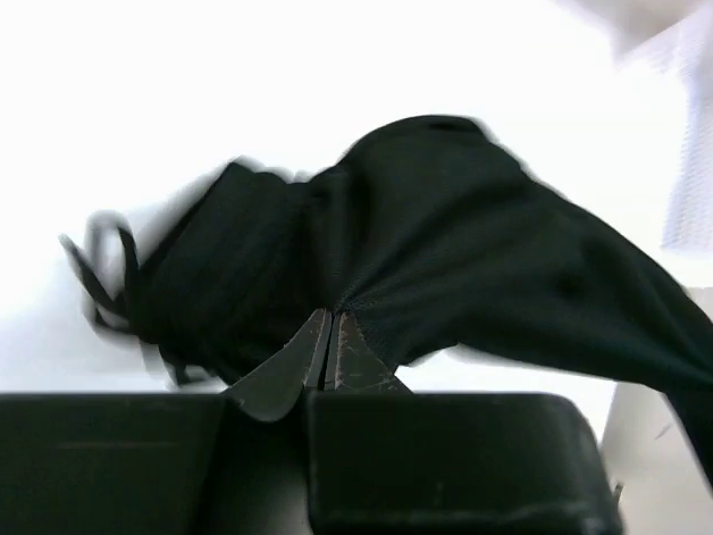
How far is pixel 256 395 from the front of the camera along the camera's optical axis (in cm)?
7.8

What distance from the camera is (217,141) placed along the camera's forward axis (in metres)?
0.404

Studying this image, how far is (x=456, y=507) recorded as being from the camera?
0.096ft

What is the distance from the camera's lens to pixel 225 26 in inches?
15.42

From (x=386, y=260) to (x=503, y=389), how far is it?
52.1 cm

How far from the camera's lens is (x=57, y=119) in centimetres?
34.4

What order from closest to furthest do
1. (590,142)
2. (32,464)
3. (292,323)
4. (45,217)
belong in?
(32,464)
(292,323)
(45,217)
(590,142)

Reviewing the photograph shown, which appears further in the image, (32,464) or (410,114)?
(410,114)

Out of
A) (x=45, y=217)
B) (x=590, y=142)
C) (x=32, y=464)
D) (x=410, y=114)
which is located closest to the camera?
(x=32, y=464)

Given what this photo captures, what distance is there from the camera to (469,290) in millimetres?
226

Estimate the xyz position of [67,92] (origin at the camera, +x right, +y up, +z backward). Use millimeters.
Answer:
(-227, 137, -344)

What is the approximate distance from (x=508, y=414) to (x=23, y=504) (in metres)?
0.034

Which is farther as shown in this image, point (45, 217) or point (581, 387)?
point (581, 387)

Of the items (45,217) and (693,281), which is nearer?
(45,217)

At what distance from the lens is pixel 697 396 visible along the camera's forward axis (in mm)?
255

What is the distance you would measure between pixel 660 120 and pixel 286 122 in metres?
0.633

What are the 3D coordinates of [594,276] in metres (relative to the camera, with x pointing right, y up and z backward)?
(0.145, -0.006, -0.271)

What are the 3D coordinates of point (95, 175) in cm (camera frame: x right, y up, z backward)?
(-21.5, 7.6, -36.2)

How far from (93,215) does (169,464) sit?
1.304ft

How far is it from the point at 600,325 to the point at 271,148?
1.039ft

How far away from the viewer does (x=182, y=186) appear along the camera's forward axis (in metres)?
0.396

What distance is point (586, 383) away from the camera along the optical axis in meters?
0.743

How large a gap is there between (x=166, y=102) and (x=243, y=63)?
0.079 m
